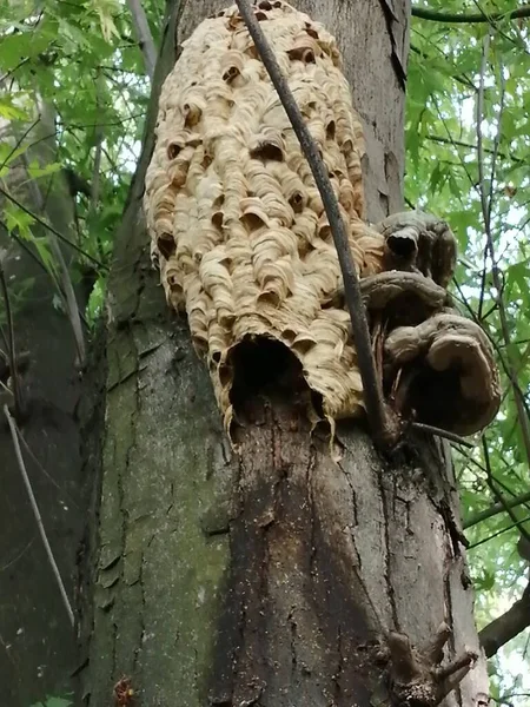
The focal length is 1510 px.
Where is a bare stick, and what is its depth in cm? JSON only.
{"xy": [63, 275], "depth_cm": 265.4}
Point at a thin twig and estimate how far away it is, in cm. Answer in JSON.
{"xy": [482, 160], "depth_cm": 251.2}
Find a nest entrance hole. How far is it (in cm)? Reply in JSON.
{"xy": [269, 378], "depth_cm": 175.4}
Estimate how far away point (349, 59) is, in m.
2.131
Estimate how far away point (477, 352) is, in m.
1.753
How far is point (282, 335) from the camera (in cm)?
174.3
